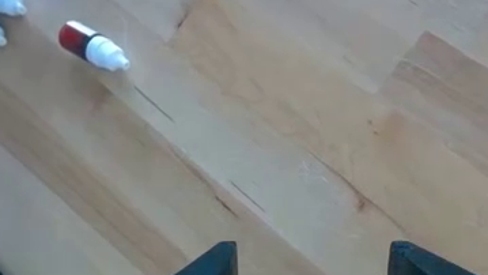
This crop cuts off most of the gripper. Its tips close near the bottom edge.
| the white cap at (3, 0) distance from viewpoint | 29 centimeters |
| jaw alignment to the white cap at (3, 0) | left by 20 centimeters and up by 7 centimeters |
